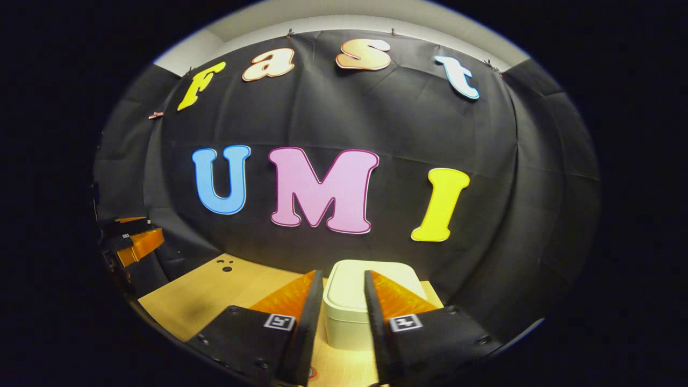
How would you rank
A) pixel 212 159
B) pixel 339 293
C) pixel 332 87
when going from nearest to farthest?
pixel 339 293
pixel 332 87
pixel 212 159

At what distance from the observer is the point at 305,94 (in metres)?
0.45

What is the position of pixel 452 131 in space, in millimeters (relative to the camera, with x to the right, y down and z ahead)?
(359, -252, 441)

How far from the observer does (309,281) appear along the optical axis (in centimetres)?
12.2

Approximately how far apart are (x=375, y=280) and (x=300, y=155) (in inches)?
18.38

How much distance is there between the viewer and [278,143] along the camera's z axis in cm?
49.5

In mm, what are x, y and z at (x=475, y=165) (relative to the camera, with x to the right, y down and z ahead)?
(460, -133, 458)

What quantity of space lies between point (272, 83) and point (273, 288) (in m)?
0.90

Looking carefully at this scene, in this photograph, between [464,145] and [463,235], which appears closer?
[464,145]

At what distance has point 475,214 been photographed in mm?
504

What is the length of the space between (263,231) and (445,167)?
2.287 feet

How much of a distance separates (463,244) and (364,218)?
1.421ft

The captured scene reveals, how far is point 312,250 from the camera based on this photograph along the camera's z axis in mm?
629

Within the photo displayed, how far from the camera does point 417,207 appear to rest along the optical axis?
0.52 m

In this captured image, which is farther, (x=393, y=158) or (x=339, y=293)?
(x=393, y=158)

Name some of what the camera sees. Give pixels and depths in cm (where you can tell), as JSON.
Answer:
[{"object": "pop can", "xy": [312, 372]}, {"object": "cream garbage bin", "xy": [352, 303], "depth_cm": 25.2}, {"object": "wooden table", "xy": [215, 285], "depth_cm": 49.7}]

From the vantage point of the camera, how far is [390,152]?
48.3 cm

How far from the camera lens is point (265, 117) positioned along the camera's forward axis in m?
0.47
